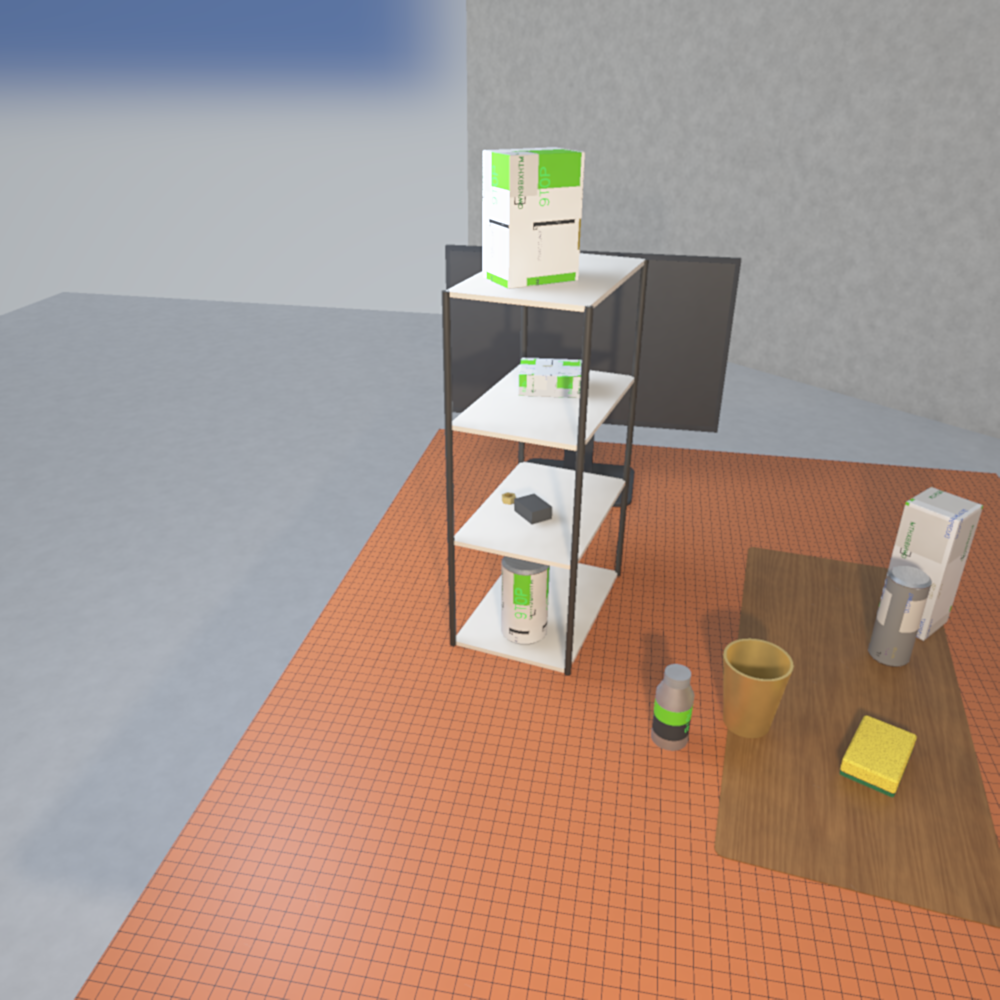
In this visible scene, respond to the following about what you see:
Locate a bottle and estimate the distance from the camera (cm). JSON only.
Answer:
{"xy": [673, 709], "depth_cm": 97.7}

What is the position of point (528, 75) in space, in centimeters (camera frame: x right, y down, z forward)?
(17.9, -266.8, 529.0)

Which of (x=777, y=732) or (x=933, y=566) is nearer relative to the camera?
(x=777, y=732)

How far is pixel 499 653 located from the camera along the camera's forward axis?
3.807ft

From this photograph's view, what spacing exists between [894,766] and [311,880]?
2.126 feet

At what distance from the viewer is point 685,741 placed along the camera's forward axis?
3.306 ft

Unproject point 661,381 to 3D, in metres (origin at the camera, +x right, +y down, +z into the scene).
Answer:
(0.290, -0.213, 1.510)

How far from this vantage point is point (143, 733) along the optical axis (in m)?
2.139

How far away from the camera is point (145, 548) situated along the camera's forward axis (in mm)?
2944

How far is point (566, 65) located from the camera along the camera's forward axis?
5049 mm

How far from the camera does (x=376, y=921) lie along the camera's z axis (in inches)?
31.62

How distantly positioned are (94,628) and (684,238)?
146.62 inches

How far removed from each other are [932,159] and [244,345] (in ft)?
12.231

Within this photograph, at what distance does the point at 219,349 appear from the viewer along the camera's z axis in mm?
4960

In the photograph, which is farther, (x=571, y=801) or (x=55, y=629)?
(x=55, y=629)

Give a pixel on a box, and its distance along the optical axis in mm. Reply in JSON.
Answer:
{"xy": [936, 548], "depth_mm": 1144}

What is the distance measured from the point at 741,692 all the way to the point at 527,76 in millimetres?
5191

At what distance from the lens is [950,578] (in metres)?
1.174
